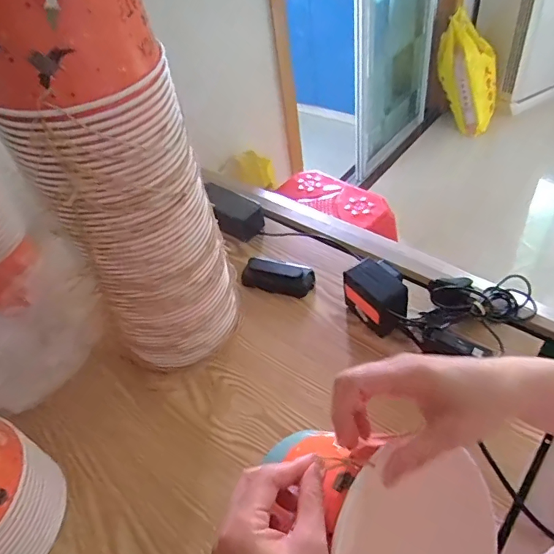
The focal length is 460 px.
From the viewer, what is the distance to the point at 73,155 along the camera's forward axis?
1.254ft

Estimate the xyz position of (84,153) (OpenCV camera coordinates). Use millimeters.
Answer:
(-159, -102, 383)

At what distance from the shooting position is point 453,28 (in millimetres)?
2100

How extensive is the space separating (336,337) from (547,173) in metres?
2.375

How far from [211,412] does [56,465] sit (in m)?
0.181

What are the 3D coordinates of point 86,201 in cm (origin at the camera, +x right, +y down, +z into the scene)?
(-17.2, -6.8, 41.7)

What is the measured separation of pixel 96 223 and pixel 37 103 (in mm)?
117

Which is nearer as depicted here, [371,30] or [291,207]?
[291,207]

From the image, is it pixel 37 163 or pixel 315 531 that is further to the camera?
pixel 37 163

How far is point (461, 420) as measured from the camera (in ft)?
0.969

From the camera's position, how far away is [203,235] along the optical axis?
1.726ft

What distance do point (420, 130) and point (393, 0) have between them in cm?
67.0

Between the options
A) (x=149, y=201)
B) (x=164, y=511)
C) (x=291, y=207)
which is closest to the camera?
(x=149, y=201)

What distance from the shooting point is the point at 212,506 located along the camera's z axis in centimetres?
48.5

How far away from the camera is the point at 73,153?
38.2 centimetres

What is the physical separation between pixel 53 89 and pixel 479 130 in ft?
7.920

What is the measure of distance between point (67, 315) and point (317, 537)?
43.4cm

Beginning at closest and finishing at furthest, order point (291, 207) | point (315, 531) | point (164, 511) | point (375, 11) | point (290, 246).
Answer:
1. point (315, 531)
2. point (164, 511)
3. point (290, 246)
4. point (291, 207)
5. point (375, 11)

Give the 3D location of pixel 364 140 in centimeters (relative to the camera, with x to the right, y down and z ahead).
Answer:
(39.5, -61.5, 207.5)

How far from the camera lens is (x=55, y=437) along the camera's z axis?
0.534 m

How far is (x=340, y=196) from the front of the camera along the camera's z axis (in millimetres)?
1107

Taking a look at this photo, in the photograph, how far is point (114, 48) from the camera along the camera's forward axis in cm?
35.7

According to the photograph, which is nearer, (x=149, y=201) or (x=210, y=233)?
(x=149, y=201)
